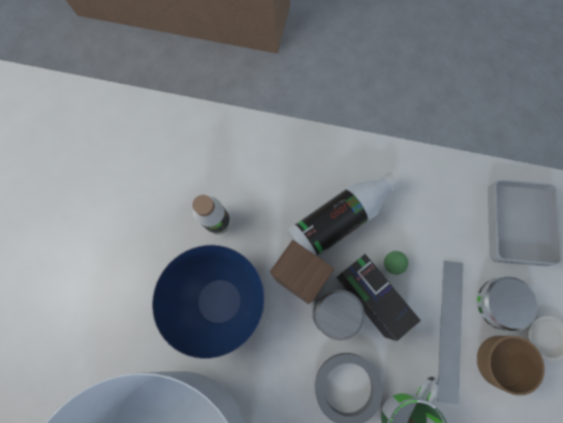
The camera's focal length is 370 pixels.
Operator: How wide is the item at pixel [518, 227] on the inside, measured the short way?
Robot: Approx. 10.3 centimetres.
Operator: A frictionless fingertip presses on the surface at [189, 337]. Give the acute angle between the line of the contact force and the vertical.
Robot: Approx. 56°.
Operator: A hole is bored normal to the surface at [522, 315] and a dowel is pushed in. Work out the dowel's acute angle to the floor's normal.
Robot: Approx. 0°.
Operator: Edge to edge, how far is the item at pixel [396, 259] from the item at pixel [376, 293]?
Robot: Approx. 2.5 centimetres.
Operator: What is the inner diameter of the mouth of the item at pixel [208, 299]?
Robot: Approx. 16.0 centimetres.
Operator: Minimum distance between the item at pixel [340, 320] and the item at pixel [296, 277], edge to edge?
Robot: Approx. 0.8 centimetres.
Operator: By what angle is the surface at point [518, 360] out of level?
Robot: Approx. 0°.
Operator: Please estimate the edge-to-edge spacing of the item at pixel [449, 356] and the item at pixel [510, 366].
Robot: Approx. 2.8 centimetres.
